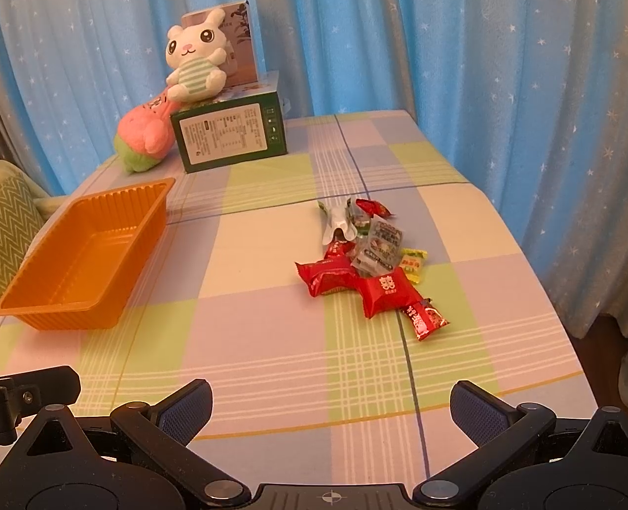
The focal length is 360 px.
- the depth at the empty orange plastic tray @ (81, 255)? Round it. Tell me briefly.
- 53 cm from the camera.
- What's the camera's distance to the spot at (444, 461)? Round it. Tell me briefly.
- 24 cm.
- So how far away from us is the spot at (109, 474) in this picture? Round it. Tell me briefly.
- I'd say 5 cm.
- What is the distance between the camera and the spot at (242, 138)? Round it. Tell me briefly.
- 66 cm, roughly.
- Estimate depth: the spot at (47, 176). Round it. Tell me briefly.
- I'd estimate 131 cm.
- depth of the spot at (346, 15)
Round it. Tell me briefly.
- It's about 81 cm away.
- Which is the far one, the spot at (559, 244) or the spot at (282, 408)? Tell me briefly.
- It's the spot at (559, 244).
